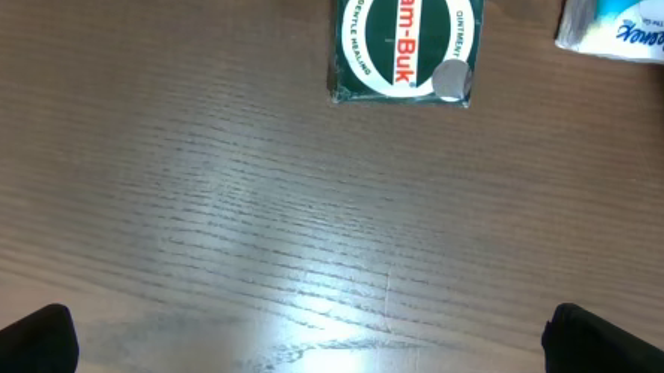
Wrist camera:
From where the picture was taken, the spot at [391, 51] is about twenty centimetres away.
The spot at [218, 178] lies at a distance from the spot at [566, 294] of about twenty centimetres.
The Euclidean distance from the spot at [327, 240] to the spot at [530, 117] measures twelve centimetres.
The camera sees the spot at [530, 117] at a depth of twenty-four centimetres.
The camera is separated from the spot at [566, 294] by twenty-seven centimetres.
